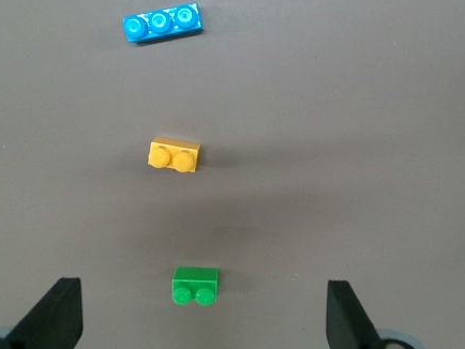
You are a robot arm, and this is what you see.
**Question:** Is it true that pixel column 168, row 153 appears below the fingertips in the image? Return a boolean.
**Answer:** False.

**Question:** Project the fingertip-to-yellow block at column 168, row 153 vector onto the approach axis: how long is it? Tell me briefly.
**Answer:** 37.7 cm along the approach axis.

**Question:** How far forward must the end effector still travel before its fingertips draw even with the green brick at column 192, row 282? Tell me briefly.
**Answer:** Around 40.3 cm forward.

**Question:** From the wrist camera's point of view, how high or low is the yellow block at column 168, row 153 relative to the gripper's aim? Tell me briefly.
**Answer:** Around 0.1 cm up, I think.

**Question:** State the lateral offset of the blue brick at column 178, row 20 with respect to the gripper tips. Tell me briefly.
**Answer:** Maybe 5.6 cm left.

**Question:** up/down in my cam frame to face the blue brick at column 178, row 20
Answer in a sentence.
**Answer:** The answer is up.

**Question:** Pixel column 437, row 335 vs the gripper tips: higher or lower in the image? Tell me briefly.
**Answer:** In the image, pixel column 437, row 335 appears lower than the gripper tips.

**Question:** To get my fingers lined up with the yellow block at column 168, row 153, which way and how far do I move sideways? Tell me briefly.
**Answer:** Just about 7.3 cm left.

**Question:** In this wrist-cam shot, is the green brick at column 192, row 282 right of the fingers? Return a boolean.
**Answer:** false

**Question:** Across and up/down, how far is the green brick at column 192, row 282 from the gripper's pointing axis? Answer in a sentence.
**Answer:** Move the gripper 4.7 cm left and 18.5 cm down.

